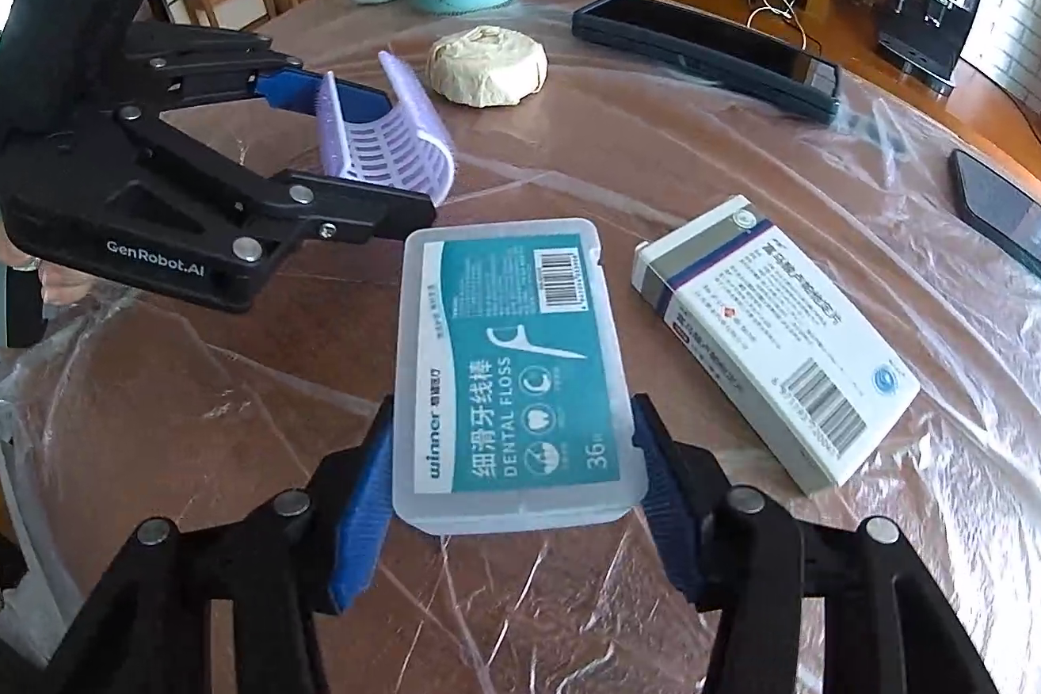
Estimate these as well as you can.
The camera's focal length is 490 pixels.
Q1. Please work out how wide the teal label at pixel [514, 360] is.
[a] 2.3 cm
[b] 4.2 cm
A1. [b] 4.2 cm

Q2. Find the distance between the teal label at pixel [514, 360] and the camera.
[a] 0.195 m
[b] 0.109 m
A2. [b] 0.109 m

